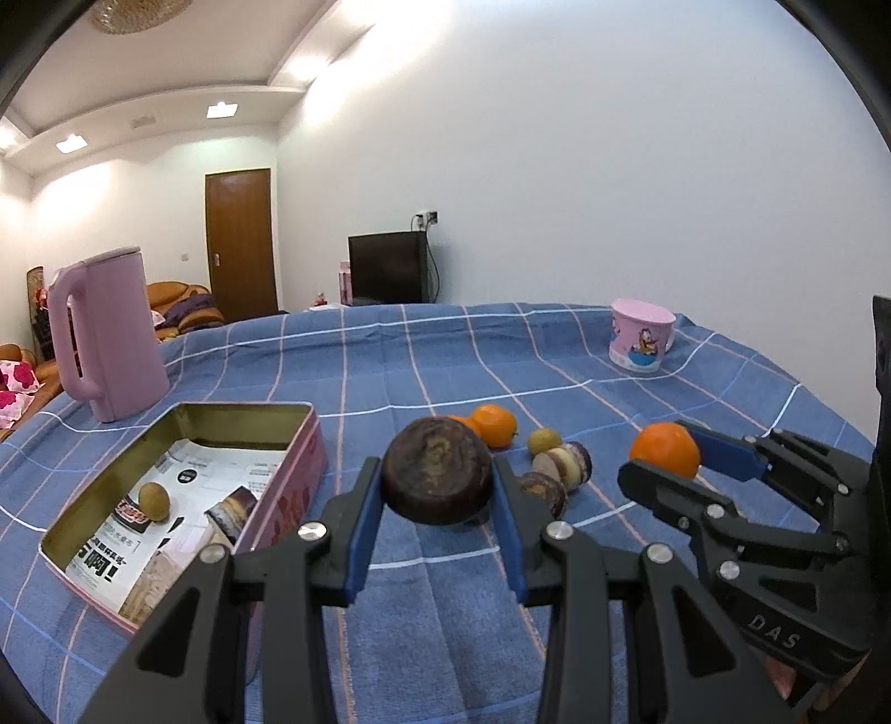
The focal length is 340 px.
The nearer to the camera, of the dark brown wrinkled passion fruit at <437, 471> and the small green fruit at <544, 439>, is the dark brown wrinkled passion fruit.
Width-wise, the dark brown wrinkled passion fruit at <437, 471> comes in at 3.6 centimetres.
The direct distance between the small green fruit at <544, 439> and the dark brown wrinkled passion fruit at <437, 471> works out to 16.5 centimetres.
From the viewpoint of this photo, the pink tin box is 20.3 centimetres away.
